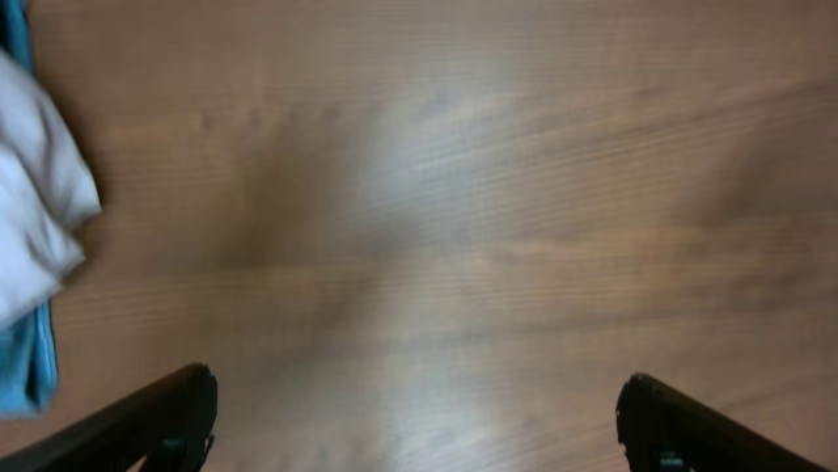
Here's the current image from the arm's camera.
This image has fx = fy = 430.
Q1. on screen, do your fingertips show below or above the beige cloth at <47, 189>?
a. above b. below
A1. b

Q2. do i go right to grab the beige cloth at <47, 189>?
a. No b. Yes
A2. a

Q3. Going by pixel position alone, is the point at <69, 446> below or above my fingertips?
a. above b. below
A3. b

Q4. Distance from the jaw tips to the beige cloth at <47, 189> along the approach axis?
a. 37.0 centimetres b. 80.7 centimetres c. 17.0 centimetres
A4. c

